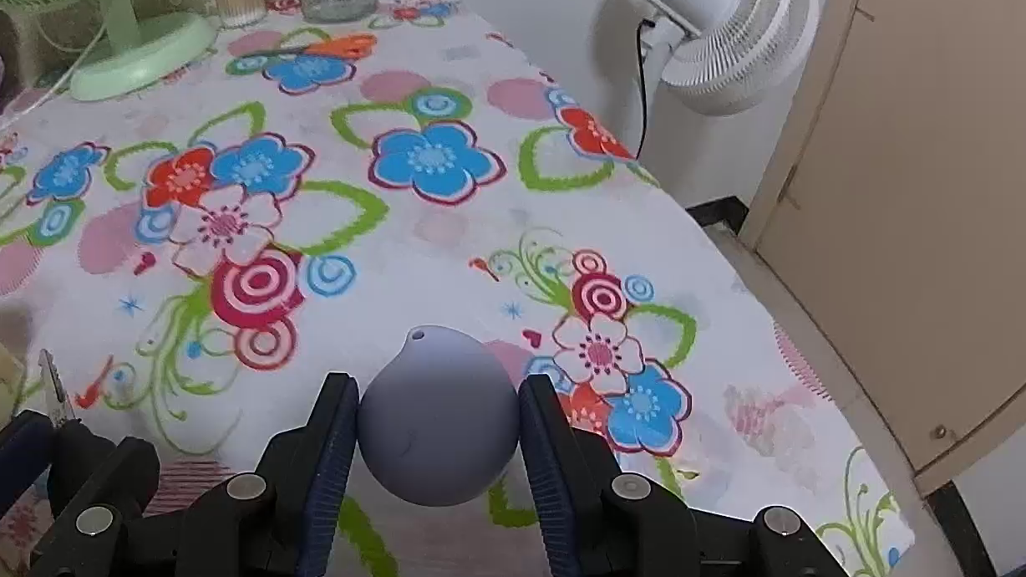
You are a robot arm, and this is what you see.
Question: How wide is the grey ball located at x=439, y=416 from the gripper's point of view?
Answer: 1.4 in.

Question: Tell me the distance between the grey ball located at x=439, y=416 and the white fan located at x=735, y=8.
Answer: 26.3 in.

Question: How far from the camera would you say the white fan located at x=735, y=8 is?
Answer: 20.7 in.

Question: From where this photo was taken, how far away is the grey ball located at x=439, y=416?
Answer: 4.4 in.

